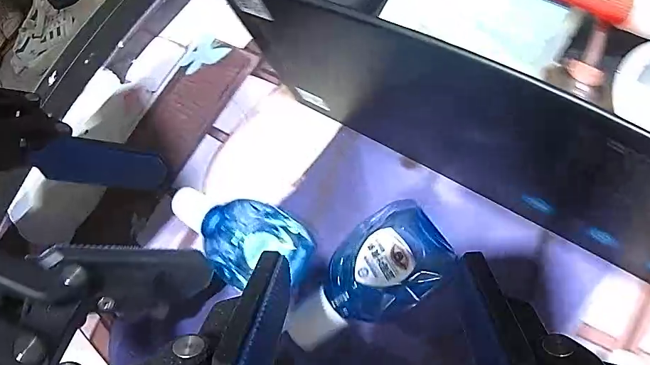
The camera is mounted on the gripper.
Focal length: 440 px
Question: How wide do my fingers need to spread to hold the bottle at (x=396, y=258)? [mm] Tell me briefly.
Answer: A grasp on the bottle at (x=396, y=258) requires a jaw opening of about 28 millimetres.

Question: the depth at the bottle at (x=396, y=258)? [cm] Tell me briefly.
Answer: The bottle at (x=396, y=258) appears at a camera distance of 12.5 centimetres.

